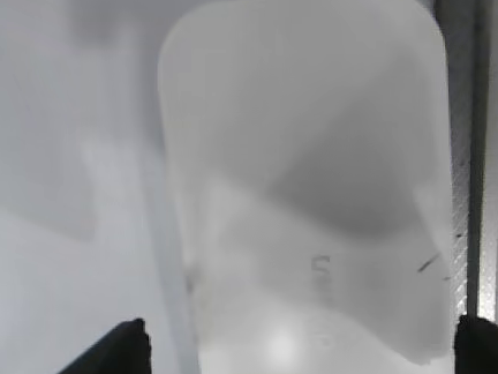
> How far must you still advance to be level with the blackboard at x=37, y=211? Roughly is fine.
5 cm from the fingertips.
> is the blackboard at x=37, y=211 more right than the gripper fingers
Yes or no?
No
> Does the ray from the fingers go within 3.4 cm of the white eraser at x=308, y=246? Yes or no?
Yes
